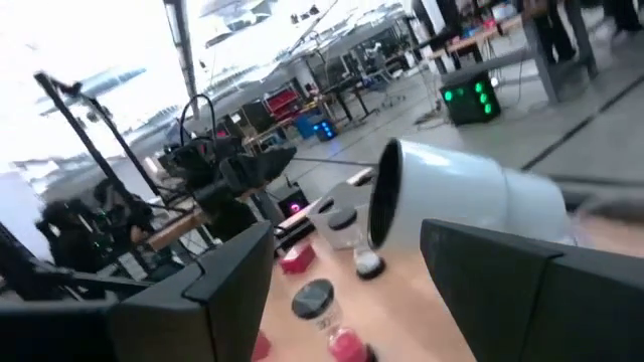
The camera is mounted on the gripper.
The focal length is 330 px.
Prompt: lateral offset of the red-sand timer at (x=314, y=306) from the gripper fingers in cm? Answer in JSON. Use signs: + is right.
Response: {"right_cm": -1.7}

Prompt: how far ahead of the gripper tips is the red-sand timer at (x=314, y=306) along its axis
In cm, please. Answer in JSON.
Response: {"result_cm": 15.2}

Prompt: State the up/down offset of the red-sand timer at (x=314, y=306) from the gripper's pointing line in the tool frame. In cm, please. Answer in JSON. Use signs: + is down.
Response: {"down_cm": 16.4}

